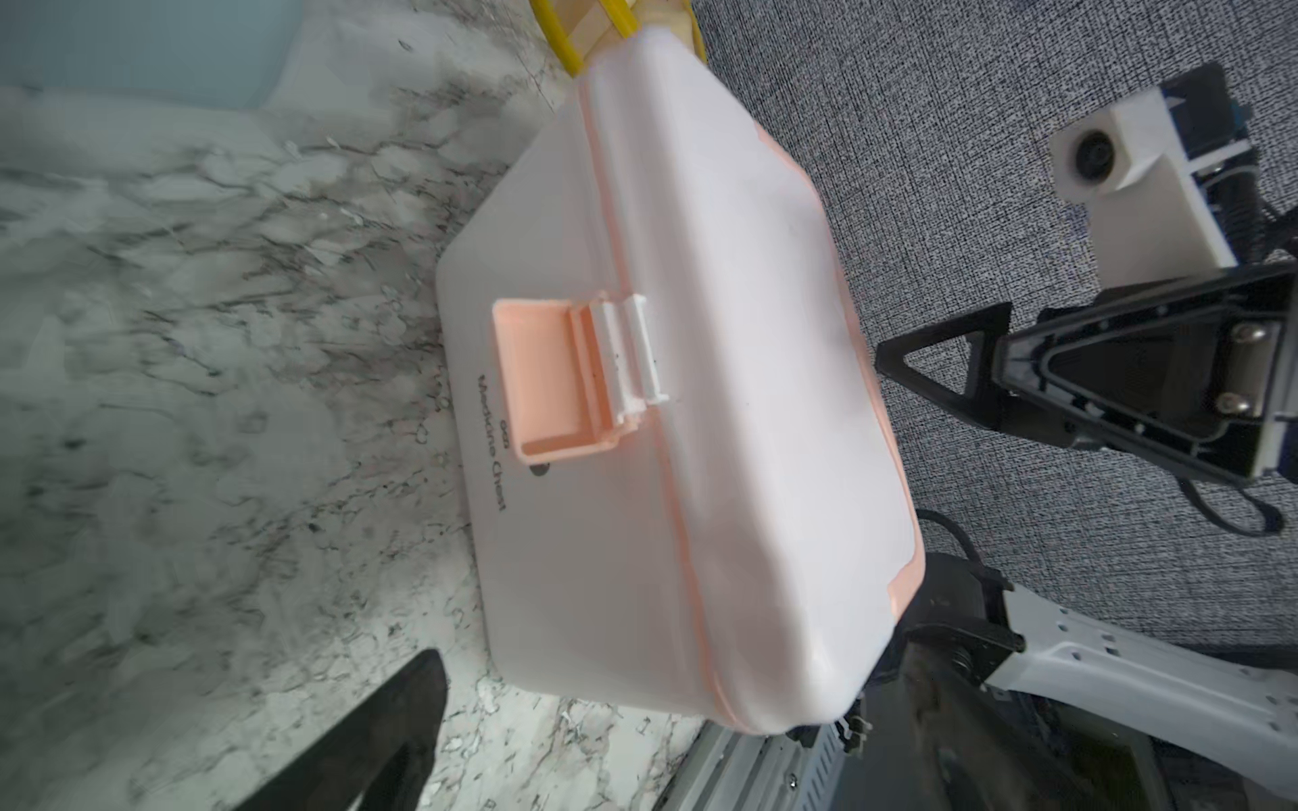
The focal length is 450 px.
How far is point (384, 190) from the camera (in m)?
0.220
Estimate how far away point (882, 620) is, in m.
0.141
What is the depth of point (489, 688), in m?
0.196
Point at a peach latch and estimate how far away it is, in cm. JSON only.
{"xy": [579, 373], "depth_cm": 13.2}
